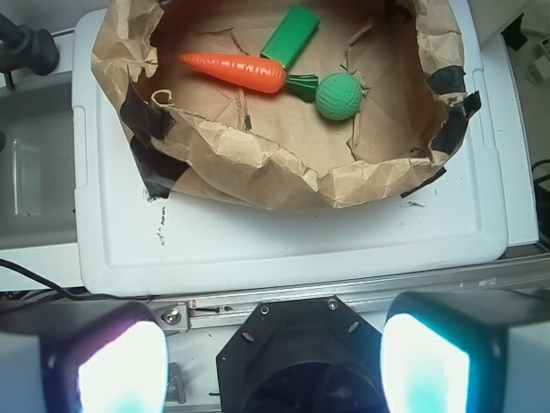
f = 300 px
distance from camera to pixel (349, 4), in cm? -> 27.9 centimeters.
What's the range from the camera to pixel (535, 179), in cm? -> 28.6 centimeters.
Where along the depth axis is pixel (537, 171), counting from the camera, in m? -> 0.286 meters.
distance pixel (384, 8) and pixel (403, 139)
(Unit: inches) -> 4.8 inches.
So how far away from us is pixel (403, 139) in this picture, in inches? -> 10.4 inches.
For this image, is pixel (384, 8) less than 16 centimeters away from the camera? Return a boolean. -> False
